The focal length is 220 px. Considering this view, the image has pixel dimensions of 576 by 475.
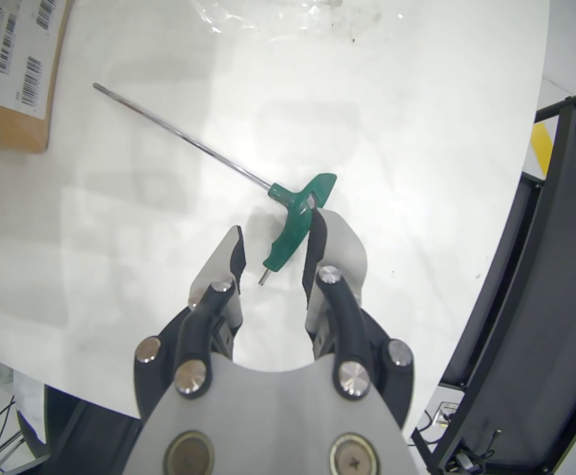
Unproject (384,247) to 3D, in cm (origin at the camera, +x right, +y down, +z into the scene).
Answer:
(7.8, 1.6, 15.8)

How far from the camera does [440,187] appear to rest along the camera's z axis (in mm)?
152

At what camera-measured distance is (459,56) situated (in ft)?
0.459

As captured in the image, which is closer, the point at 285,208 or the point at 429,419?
the point at 285,208

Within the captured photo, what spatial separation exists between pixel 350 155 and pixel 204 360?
0.145 meters

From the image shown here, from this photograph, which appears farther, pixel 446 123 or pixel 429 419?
pixel 429 419

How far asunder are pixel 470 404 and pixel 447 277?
445mm

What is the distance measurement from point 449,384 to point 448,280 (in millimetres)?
942

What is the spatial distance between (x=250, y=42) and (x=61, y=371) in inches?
12.47

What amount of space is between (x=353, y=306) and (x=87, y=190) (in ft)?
0.653

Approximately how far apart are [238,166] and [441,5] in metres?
0.190

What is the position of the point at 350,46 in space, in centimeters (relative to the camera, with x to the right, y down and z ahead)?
(4.8, -12.5, 14.1)

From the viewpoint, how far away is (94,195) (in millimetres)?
157

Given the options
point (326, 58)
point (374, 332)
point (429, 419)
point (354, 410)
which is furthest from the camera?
point (429, 419)

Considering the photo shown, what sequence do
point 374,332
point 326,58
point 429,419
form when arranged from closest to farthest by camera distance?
point 374,332
point 326,58
point 429,419

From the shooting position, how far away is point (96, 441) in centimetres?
41.2

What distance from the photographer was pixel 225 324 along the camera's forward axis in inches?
3.03

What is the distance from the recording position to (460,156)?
0.488ft

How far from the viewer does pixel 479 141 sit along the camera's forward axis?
14.7 centimetres

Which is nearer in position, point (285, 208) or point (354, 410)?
point (354, 410)

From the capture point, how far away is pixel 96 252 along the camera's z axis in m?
0.162

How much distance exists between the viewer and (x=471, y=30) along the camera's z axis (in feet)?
0.449

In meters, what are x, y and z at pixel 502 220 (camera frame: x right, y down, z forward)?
(0.174, -0.005, 0.154)
